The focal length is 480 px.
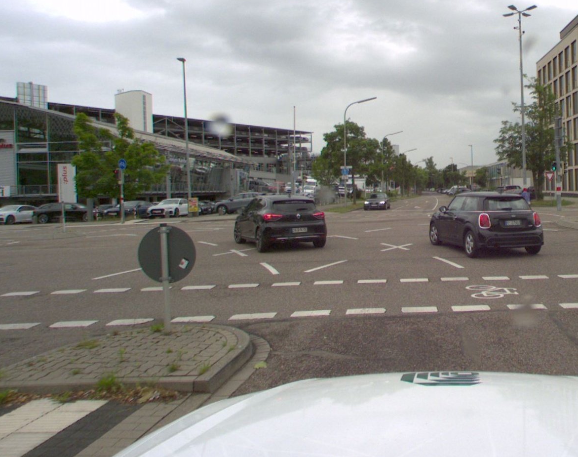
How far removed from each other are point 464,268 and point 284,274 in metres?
3.34

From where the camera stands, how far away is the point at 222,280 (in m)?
9.17

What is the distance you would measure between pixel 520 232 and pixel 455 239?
74.7 inches

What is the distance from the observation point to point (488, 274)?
786cm

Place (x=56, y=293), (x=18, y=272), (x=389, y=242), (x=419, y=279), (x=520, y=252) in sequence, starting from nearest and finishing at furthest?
(x=419, y=279)
(x=56, y=293)
(x=520, y=252)
(x=18, y=272)
(x=389, y=242)

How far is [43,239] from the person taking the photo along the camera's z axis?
2022 cm

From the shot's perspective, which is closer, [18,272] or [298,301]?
[298,301]

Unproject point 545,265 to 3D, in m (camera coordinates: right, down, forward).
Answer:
(4.88, 0.76, 8.36)

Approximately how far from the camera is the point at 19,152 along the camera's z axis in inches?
2227

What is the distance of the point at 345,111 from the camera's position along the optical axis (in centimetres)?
4070

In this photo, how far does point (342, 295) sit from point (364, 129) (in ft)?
125

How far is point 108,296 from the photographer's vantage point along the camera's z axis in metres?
8.56

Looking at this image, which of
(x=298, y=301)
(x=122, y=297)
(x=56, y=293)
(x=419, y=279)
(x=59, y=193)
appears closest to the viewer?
(x=298, y=301)

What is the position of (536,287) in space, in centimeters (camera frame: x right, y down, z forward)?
(369, 93, 662)

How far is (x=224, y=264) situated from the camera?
1090 cm

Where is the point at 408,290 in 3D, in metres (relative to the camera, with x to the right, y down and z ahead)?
(1.79, 0.93, 7.09)

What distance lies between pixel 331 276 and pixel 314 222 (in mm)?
3685

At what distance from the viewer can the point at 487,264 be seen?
8932 millimetres

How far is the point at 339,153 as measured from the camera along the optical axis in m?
43.1

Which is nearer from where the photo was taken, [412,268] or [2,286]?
[412,268]

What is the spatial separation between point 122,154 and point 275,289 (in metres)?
28.2

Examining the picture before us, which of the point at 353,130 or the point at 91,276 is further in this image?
the point at 353,130

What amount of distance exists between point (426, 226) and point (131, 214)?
22.9 m
